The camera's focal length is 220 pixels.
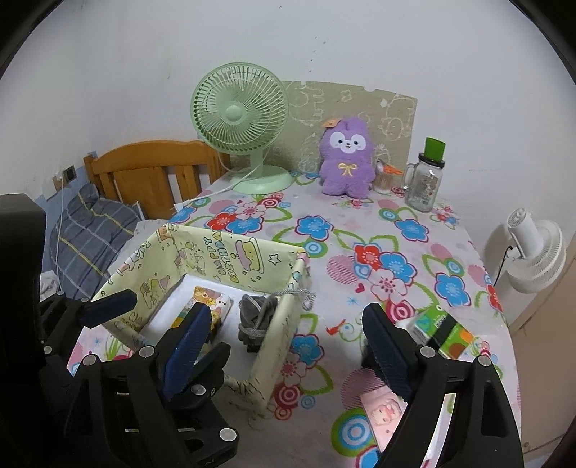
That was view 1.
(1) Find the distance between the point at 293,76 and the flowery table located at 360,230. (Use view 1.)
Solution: Around 0.460 meters.
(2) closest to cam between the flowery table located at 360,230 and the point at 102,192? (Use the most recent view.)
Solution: The flowery table located at 360,230, it seems.
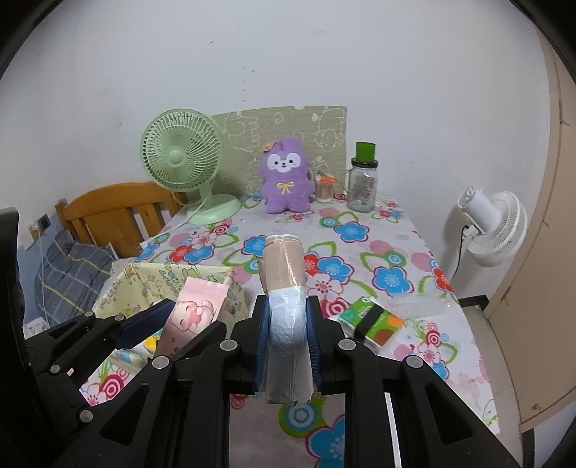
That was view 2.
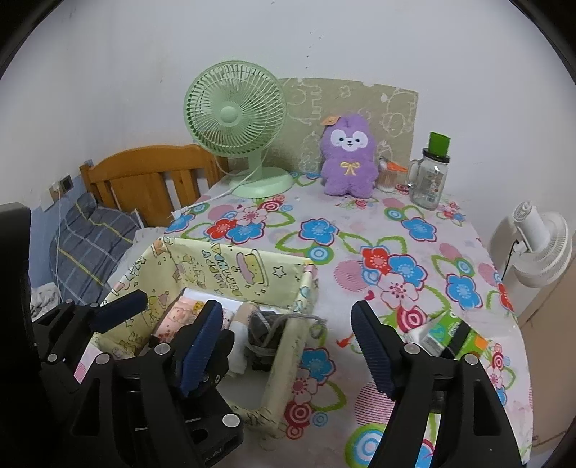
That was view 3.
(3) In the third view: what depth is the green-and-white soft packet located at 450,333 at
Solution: It's 0.178 meters away.
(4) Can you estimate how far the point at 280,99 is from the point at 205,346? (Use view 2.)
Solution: The distance is about 0.649 meters.
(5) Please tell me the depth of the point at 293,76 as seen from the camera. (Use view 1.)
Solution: It's roughly 0.484 meters from the lens.
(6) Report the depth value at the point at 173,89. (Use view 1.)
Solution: It's about 0.549 meters away.
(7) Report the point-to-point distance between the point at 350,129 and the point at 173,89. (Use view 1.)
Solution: Looks like 0.607 meters.
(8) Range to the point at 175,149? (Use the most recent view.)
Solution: Roughly 0.633 meters.
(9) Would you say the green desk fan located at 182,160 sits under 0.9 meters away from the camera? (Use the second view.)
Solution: Yes
